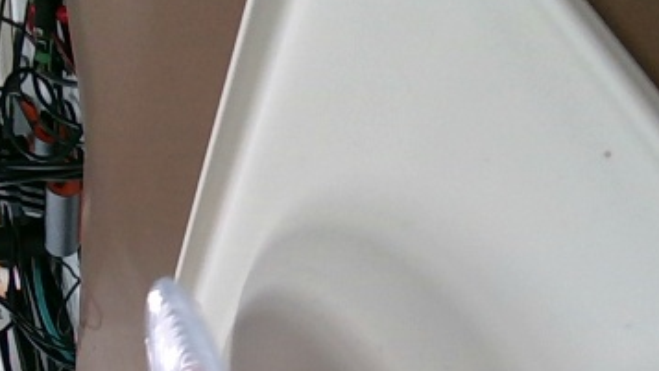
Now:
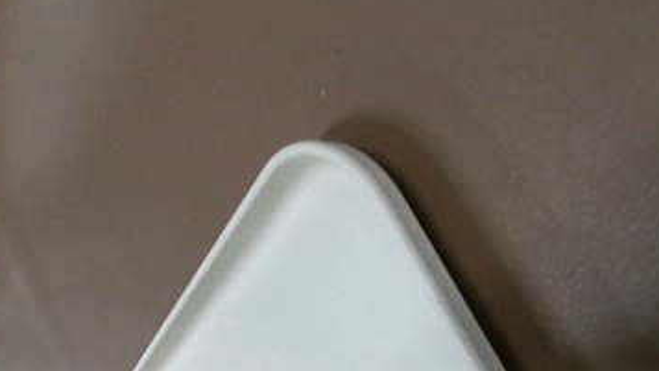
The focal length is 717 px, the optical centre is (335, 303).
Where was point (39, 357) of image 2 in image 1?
[128, 309]
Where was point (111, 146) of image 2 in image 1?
[179, 4]
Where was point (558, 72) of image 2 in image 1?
out of view
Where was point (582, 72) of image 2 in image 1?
out of view
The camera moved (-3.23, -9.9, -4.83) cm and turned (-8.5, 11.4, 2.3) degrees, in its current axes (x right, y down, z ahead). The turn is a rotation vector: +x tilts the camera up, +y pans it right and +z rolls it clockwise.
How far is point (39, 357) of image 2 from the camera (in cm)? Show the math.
In image 1: (128, 309)
Lens distortion: small
With the camera's turn undone = (128, 309) rotated by (8.5, -11.4, -2.3) degrees = (-43, 210)
Disparity in y = 210 - 357 = -147 px
Pixels from centre = 210 - 303 = -93 px
Depth = (focal length * move down - pixels from centre * move ahead) / disparity = (717 * (-9.9) - (-93) * (-4.83)) / (-147) = (-7098.3 - 449.19) / (-147) = -7547.49 / (-147) = 51.3 cm
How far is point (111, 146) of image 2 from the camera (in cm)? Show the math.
In image 1: (179, 4)
Lens distortion: small
With the camera's turn undone = (179, 4) rotated by (8.5, -11.4, -2.3) degrees = (-16, -148)
Disparity in y = -148 - 146 = -294 px
Pixels from centre = -148 - 303 = -451 px
Depth = (focal length * move down - pixels from centre * move ahead) / disparity = (717 * (-9.9) - (-451) * (-4.83)) / (-294) = (-7098.3 - 2178.33) / (-294) = -9276.63 / (-294) = 31.6 cm
